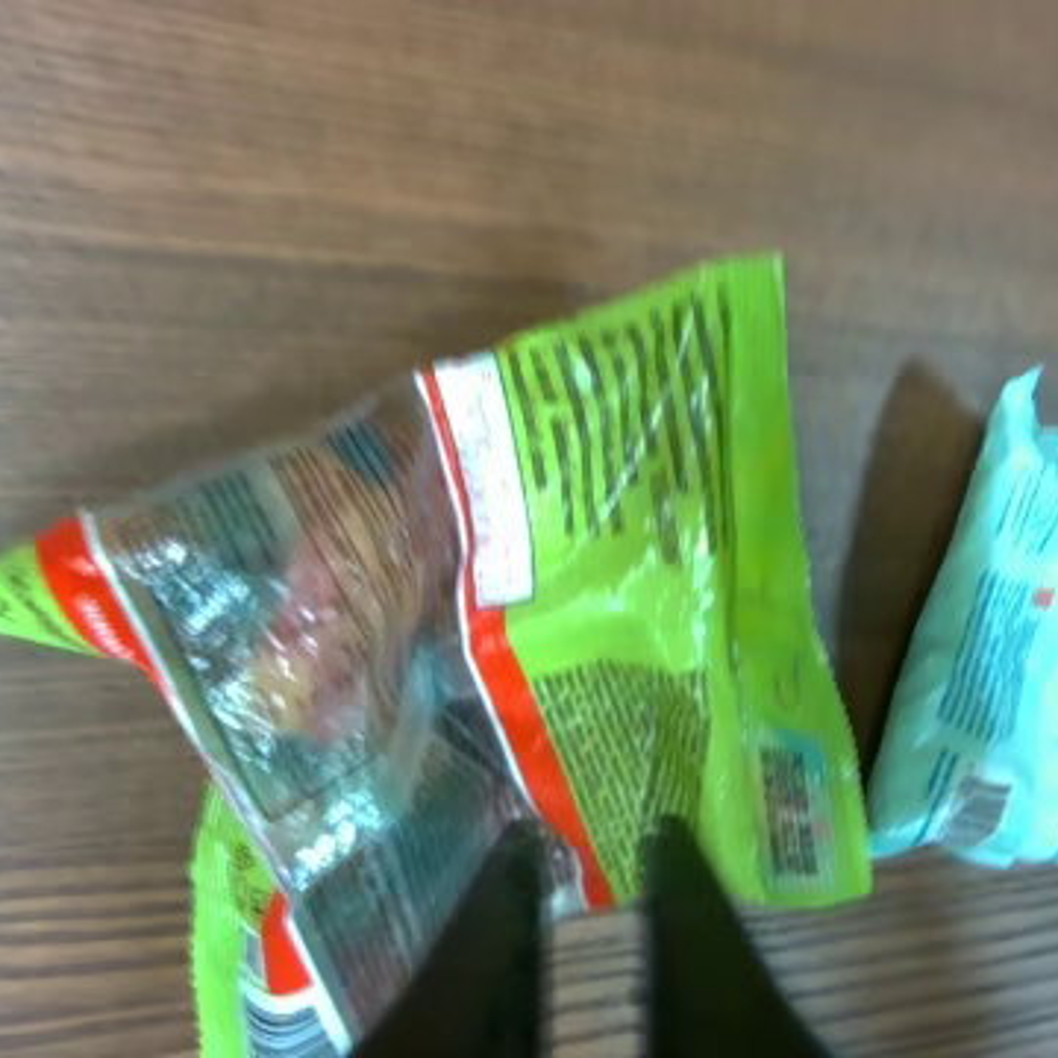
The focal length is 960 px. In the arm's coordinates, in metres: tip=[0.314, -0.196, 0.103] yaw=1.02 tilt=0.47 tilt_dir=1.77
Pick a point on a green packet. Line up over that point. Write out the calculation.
Green packet: pixel (471, 586)
Going straight down, the gripper lands at: (439, 654)
Error right in the picture ~ 0.007 m
Error up in the picture ~ 0.011 m
Picture right, in the arm's axes = (cos(yaw), sin(yaw)) = (cos(1.02), sin(1.02)) = (0.523, 0.852)
Picture up, in the arm's axes = (-sin(yaw), cos(yaw)) = (-0.852, 0.523)
Move = error right * picture right + error up * picture up = 0.007 * (0.523, 0.852) + 0.011 * (-0.852, 0.523) = (-0.006, 0.012) m
Target = tip + move = (0.314, -0.196) + (-0.006, 0.012) = (0.308, -0.184) m
Distance to move = sqrt((-0.006)**2 + 0.012**2) = 0.013 m
Lined up already (within 0.02 m)? 0.013 < 0.02, so yes
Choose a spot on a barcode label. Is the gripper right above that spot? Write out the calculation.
Barcode label: pixel (983, 794)
Going straight down, the gripper lands at: (439, 654)
Error right in the picture ~ 0.131 m
Error up in the picture ~ -0.046 m
Picture right, in the arm's axes = (cos(yaw), sin(yaw)) = (cos(1.02), sin(1.02)) = (0.523, 0.852)
Picture up, in the arm's axes = (-sin(yaw), cos(yaw)) = (-0.852, 0.523)
Move = error right * picture right + error up * picture up = 0.131 * (0.523, 0.852) + (-0.046) * (-0.852, 0.523) = (0.108, 0.088) m
Target = tip + move = (0.314, -0.196) + (0.108, 0.088) = (0.422, -0.108) m
Distance to move = sqrt(0.108**2 + 0.088**2) = 0.139 m
Lined up (within 0.02 m)? 0.139 >= 0.02, so no
